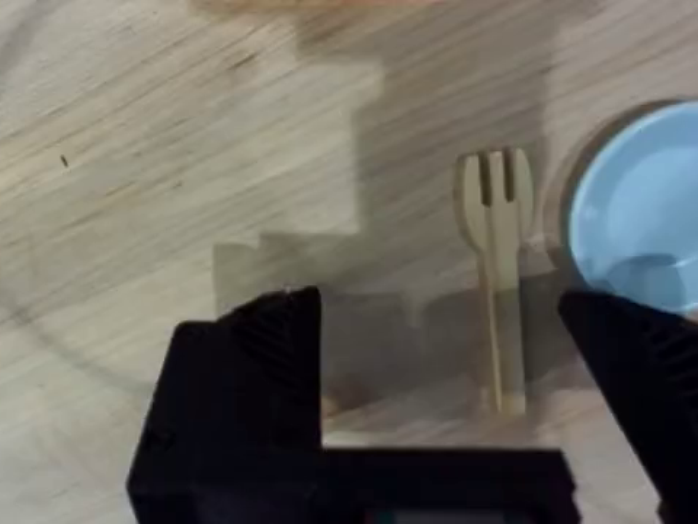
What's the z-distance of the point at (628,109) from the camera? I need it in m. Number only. 0.195
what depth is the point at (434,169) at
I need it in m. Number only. 0.198
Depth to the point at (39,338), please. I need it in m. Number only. 0.212
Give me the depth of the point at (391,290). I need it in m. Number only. 0.213
